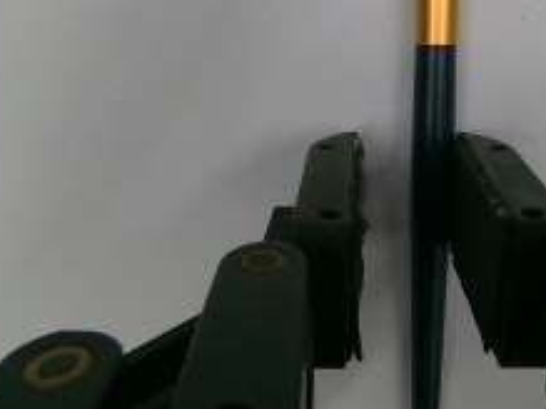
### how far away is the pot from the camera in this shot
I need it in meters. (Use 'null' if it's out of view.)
null

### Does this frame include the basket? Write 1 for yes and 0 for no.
0

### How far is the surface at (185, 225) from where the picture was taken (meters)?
about 0.118 meters

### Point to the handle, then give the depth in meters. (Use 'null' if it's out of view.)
(432, 190), 0.093 meters

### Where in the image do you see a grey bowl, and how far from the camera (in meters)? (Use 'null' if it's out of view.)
null

